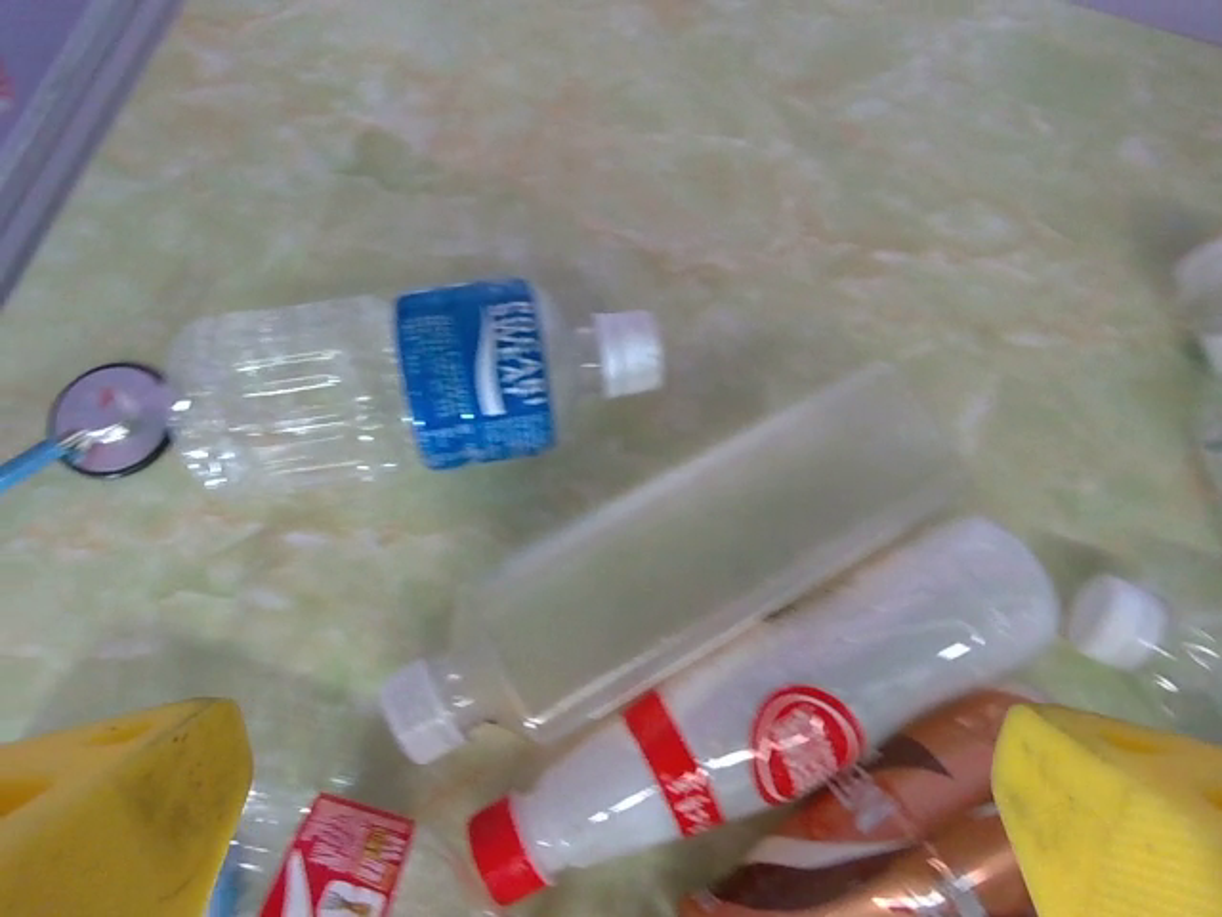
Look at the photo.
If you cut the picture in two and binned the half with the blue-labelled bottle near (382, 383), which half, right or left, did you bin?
left
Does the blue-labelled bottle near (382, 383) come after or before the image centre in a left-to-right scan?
before
